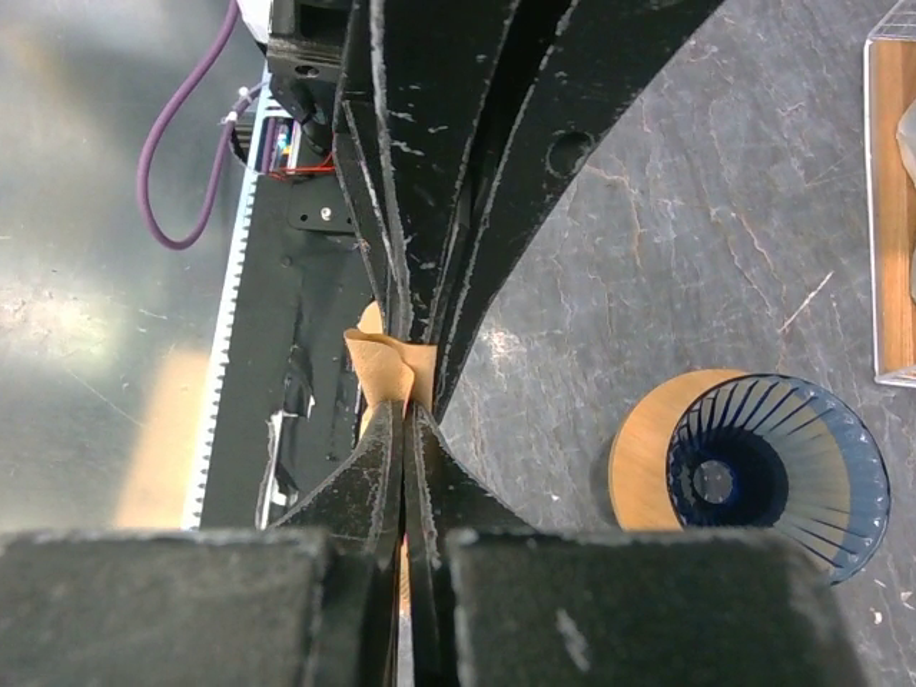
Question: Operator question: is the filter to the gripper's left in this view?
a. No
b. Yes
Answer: a.

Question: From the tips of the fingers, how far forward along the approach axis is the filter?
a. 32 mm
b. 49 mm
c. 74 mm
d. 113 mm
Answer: c.

